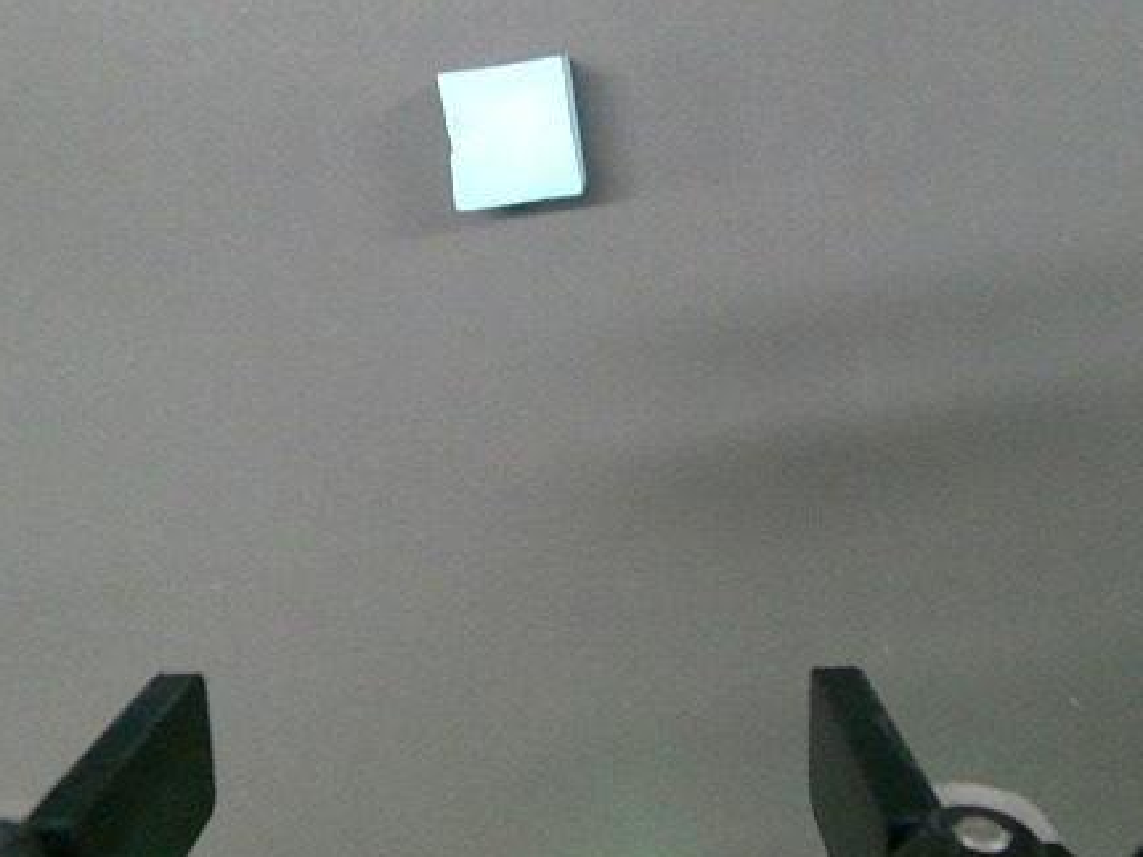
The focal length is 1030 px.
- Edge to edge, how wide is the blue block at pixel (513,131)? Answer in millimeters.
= 57
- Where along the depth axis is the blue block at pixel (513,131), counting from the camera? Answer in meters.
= 0.459
